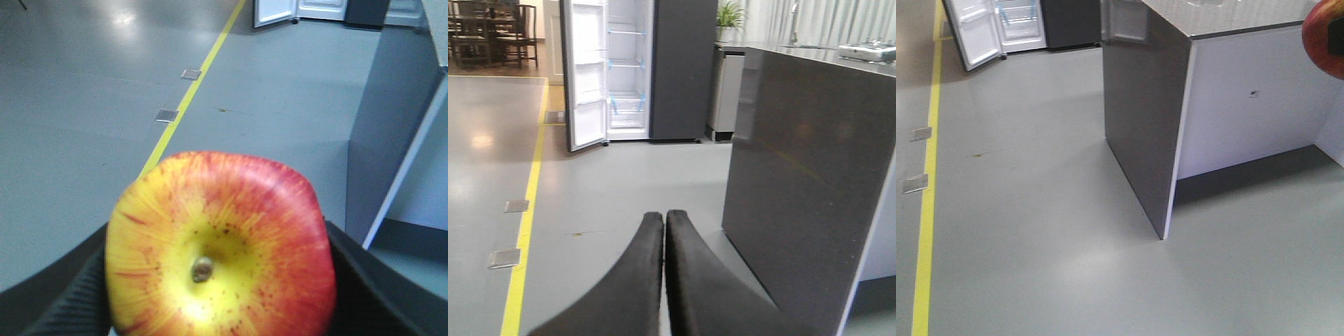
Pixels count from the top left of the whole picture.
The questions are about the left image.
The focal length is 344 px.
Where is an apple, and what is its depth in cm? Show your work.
Position in the image: (231, 211)
Endpoints: (106, 243), (328, 243)
Size in pixels = 328 − 106 = 222 px
Actual size ≈ 6.3 cm
Distance from the camera = focal length × actual size / size in pixels = 344 × 6.3 / 222 = 9.8 cm
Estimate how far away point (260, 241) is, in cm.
9.8
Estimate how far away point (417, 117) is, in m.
0.791
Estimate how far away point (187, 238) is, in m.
0.099
